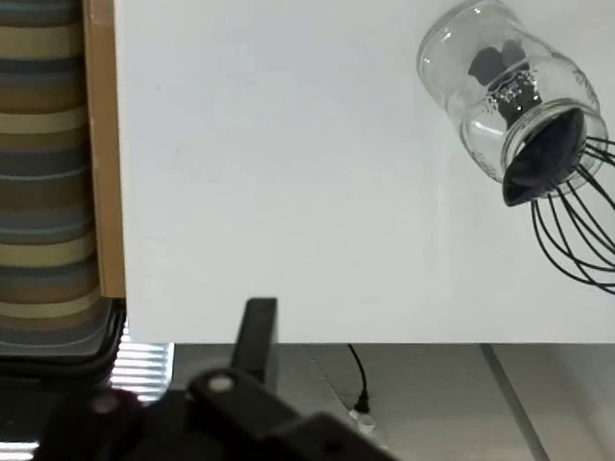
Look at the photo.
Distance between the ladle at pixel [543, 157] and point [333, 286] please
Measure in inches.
Straight line: 13 inches.
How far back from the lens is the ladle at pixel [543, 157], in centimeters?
The ladle at pixel [543, 157] sits about 35 centimeters away.
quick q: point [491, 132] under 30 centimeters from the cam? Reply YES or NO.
NO
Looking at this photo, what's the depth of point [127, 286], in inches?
I'd estimate 25 inches.
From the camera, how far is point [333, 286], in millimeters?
The camera is 650 millimeters from point [333, 286].
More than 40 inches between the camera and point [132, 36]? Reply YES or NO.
NO
